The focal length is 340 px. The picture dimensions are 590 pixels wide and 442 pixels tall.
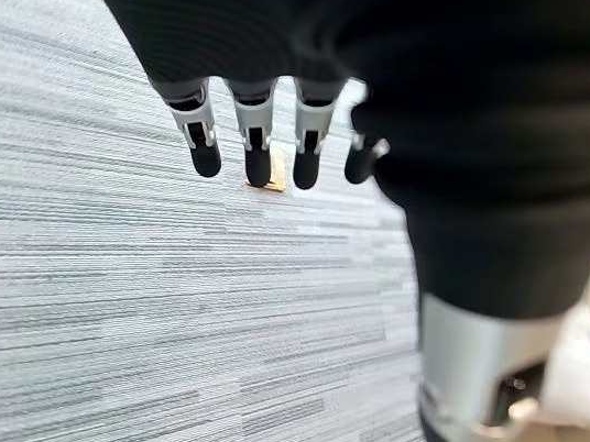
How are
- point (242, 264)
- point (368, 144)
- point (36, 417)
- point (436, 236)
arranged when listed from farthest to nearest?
point (242, 264) → point (36, 417) → point (368, 144) → point (436, 236)

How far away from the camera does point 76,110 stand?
1.826 ft

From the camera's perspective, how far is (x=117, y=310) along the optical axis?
0.538m

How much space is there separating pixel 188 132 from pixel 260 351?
574 millimetres

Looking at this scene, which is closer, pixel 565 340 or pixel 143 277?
pixel 143 277

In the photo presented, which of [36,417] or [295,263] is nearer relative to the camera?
[36,417]

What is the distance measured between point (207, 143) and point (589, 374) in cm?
104.5

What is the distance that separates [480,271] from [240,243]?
63.7 centimetres

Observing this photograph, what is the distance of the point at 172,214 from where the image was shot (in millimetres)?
613

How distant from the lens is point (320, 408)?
0.696 m

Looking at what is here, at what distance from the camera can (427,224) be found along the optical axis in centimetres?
5.9

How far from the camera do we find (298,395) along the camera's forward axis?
26.63 inches

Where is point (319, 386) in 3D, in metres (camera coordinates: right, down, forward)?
(0.052, 0.347, 0.705)

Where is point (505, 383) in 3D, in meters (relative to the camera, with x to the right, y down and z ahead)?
(0.041, 0.032, 0.064)

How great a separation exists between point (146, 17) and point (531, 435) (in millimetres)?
1345

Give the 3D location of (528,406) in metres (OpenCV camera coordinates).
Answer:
(0.048, 0.038, 0.067)

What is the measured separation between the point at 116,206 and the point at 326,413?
56.6 cm

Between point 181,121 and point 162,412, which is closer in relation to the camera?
point 181,121

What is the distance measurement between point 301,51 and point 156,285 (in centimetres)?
57.1

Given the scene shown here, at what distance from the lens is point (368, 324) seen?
2.663 ft

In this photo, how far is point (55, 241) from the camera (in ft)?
1.687

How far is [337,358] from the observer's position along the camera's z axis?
2.441ft

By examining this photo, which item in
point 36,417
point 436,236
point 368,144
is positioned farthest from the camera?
point 36,417
